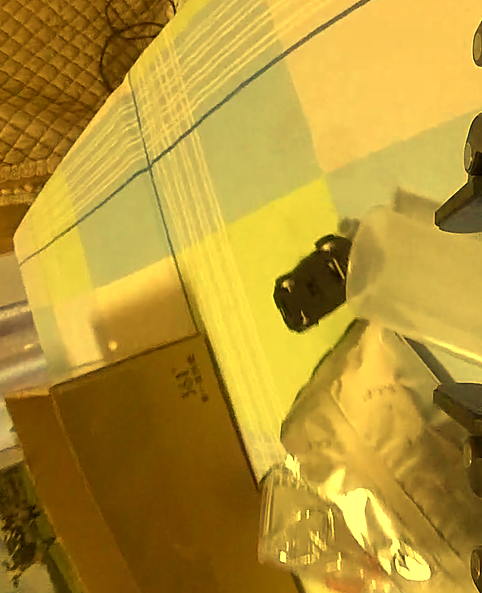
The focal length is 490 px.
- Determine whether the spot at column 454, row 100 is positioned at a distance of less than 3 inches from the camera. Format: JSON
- {"answer": false}
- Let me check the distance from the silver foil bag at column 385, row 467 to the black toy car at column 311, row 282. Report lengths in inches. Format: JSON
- {"answer_in": 3.9}
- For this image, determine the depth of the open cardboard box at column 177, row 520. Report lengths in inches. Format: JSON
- {"answer_in": 13.2}
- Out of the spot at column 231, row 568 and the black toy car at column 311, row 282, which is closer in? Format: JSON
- {"answer": "black toy car at column 311, row 282"}
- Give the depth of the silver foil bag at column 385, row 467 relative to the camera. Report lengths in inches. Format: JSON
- {"answer_in": 8.4}
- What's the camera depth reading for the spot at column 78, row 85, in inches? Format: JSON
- {"answer_in": 30.4}
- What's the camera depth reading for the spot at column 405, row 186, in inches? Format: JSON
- {"answer_in": 8.8}
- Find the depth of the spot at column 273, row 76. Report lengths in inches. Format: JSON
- {"answer_in": 10.6}
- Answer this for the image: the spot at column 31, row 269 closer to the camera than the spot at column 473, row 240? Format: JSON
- {"answer": false}
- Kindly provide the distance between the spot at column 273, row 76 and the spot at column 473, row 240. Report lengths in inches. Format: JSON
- {"answer_in": 5.9}
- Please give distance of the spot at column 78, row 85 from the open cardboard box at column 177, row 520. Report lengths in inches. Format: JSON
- {"answer_in": 28.1}
